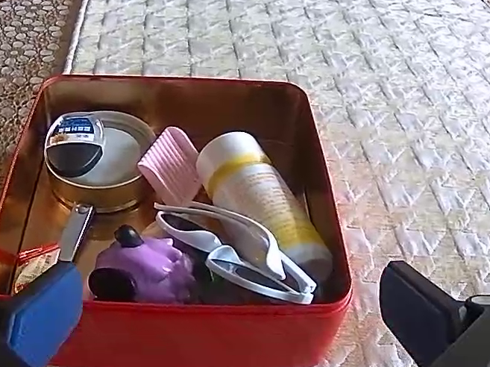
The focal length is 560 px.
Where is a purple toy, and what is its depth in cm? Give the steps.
Position in the image: (145, 270)
Opposite edges: (97, 260), (193, 272)
Apparent size = √((193 − 97)² + (272 − 260)²) = 97 px
Real size ≈ 4.8 cm
Distance from the camera = focal length × real size / apparent size = 560 × 4.8 / 97 = 27.7 cm
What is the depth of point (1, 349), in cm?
7.7
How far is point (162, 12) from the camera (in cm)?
58.0
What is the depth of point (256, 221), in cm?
30.7
